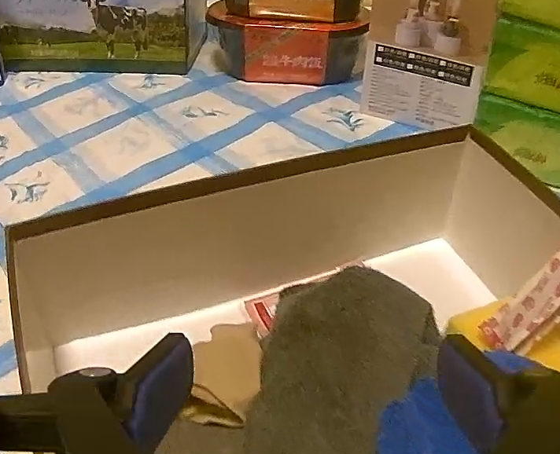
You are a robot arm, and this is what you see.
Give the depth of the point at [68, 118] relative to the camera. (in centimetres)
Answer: 63.7cm
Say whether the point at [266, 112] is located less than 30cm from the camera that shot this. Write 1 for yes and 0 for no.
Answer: 0
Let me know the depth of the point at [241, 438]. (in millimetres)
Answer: 336mm
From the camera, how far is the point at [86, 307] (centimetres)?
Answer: 38.3cm
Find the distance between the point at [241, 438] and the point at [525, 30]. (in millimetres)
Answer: 432mm
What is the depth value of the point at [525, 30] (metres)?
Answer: 0.496m
